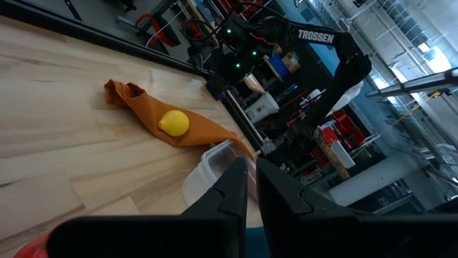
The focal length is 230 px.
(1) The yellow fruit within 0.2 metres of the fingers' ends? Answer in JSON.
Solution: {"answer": false}
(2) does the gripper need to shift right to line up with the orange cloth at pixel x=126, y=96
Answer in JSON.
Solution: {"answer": false}
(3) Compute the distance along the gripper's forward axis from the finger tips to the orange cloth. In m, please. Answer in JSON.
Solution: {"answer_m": 0.215}
